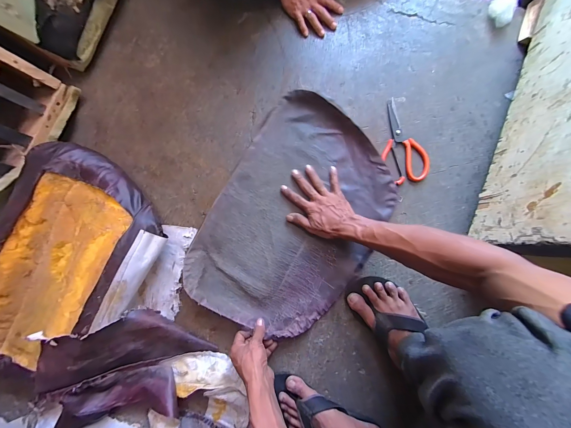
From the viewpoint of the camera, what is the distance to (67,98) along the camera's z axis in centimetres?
58.0

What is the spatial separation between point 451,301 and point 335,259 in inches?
10.78

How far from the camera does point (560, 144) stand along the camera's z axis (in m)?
0.367

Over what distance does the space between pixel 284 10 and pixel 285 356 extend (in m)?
0.812

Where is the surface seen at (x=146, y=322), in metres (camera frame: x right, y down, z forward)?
(-0.292, 0.229, 0.520)

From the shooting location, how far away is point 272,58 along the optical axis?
23.62 inches

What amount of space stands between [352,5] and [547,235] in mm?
632

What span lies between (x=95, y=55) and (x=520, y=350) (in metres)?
0.898

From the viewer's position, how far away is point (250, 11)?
1.982 ft

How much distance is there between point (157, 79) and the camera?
1.999ft

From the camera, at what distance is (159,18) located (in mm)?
612

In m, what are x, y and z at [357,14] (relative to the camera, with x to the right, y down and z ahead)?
(0.173, -0.480, 0.593)

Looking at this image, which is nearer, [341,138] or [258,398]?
[258,398]

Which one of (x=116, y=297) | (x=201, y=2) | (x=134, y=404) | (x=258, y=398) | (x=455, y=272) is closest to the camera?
(x=455, y=272)

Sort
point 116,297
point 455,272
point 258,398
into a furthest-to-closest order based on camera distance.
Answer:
point 116,297 → point 258,398 → point 455,272

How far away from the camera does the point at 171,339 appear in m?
0.540

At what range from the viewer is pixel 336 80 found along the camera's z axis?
0.588 meters

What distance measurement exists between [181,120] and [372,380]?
0.748 meters

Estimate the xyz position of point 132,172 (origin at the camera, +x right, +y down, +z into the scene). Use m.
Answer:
(-0.366, -0.099, 0.589)

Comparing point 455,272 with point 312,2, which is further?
point 312,2

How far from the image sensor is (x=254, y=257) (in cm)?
56.5

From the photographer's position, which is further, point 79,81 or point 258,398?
point 79,81

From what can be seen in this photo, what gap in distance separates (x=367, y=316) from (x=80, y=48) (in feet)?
2.895
